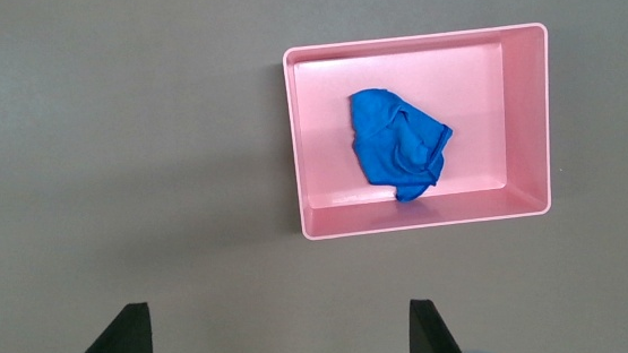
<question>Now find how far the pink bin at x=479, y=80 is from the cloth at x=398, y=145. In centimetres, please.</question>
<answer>Approximately 14.8 centimetres.</answer>
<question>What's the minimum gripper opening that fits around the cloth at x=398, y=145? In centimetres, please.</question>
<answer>I'd put it at 14.7 centimetres.</answer>
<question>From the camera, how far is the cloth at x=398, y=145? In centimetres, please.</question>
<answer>Maybe 62.0 centimetres.</answer>
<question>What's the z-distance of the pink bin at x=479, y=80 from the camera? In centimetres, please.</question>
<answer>62.3 centimetres from the camera.</answer>
